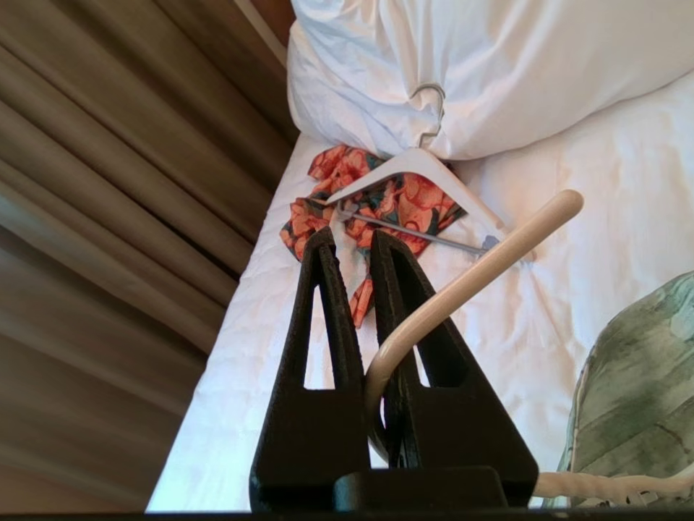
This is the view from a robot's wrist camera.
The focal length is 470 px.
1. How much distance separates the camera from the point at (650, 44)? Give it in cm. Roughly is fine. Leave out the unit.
60
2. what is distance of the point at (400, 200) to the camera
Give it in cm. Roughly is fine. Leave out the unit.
79
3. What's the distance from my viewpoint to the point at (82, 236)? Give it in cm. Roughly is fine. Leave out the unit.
131
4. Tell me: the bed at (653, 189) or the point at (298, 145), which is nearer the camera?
bed at (653, 189)
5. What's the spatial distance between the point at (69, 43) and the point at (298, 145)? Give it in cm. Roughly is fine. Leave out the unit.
86
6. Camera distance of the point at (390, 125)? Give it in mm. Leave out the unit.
793
